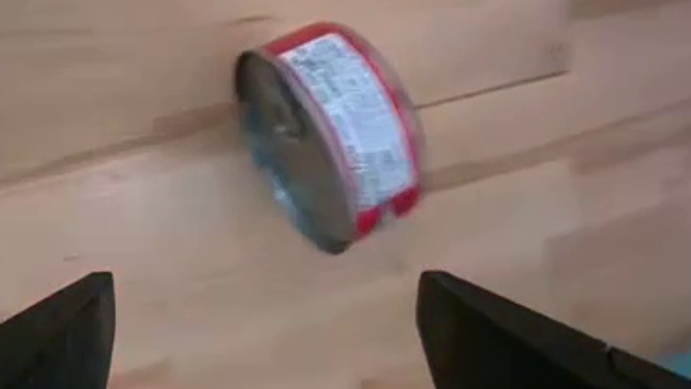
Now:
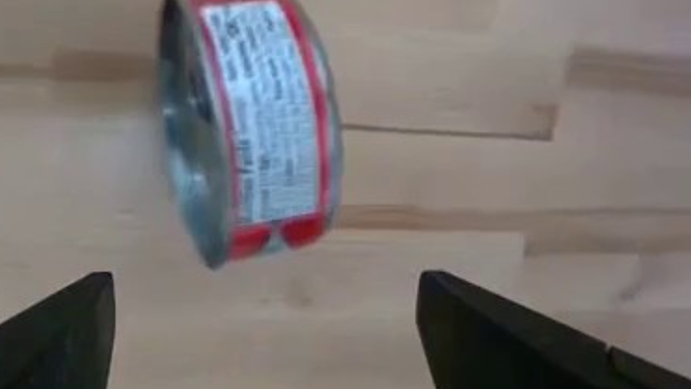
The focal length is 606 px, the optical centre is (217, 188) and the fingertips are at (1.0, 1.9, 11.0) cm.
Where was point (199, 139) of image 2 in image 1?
[293, 157]
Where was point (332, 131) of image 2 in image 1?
[410, 117]
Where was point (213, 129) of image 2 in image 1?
[318, 144]
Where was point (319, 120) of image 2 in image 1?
[399, 112]
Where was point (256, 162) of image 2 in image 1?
[362, 159]
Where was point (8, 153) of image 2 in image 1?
[137, 213]
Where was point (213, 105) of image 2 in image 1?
[316, 126]
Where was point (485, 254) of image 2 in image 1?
[541, 182]
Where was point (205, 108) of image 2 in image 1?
[300, 131]
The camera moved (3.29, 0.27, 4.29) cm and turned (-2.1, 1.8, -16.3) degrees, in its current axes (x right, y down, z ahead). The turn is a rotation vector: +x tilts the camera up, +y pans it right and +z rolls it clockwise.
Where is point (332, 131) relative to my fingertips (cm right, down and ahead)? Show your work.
Same point in image 1: (410, 117)
Lens distortion: small
With the camera's turn undone = (410, 117) rotated by (2.1, -1.8, 16.3) degrees = (405, 150)
Shift in x = 405 - 332 = 73 px
Pixels from centre = 405 - 217 = 188 px
Depth = (focal length * move right - pixels from centre * move ahead) / shift = (606 * 3.29 - 188 * 4.29) / 73 = (1993.74 - 806.52) / 73 = 1187.22 / 73 = 16.3 cm
Right of the camera = (x - centre x) * depth / focal length = (332 - 217) * 16.3 / 606 = 3.1 cm
Down from the camera = (y - centre y) * depth / focal length = (131 - 188) * 16.3 / 606 = -1.5 cm
From the fingertips = (right, down, depth) - fingertips = (3.1, -1.5, 16.3) - (1.0, 1.9, 11.0) = (2.1, -3.4, 5.3) cm
Between the fingers? no
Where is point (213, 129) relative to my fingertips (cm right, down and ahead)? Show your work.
Same point in image 1: (318, 144)
Lens distortion: small
With the camera's turn undone = (318, 144) rotated by (2.1, -1.8, 16.3) degrees = (310, 150)
Shift in x = 310 - 213 = 97 px
Pixels from centre = 310 - 217 = 93 px
Depth = (focal length * move right - pixels from centre * move ahead) / shift = (606 * 3.29 - 93 * 4.29) / 97 = (1993.74 - 398.97) / 97 = 1594.77 / 97 = 16.4 cm
Right of the camera = (x - centre x) * depth / focal length = (213 - 217) * 16.4 / 606 = -0.1 cm
Down from the camera = (y - centre y) * depth / focal length = (129 - 188) * 16.4 / 606 = -1.6 cm
From the fingertips = (right, down, depth) - fingertips = (-0.1, -1.6, 16.4) - (1.0, 1.9, 11.0) = (-1.1, -3.5, 5.4) cm
Between the fingers? no
